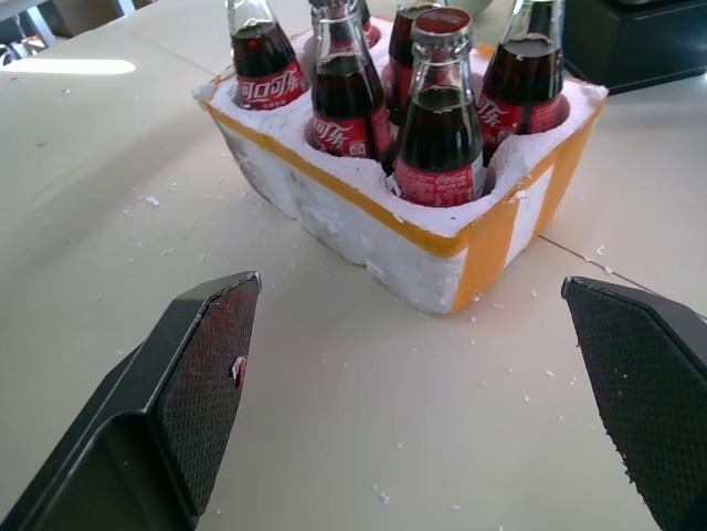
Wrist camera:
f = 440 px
lens-to-cola bottles near (441, 123) distance	8.3 inches
farther of the spot at (665, 79) and the spot at (368, 209)	the spot at (665, 79)
far object the spot at (329, 252) vs the crate near (376, 227)	the spot at (329, 252)
far object the spot at (578, 279) vs the spot at (542, 82)	the spot at (542, 82)
the spot at (217, 80) z distance from camera	13.2 inches
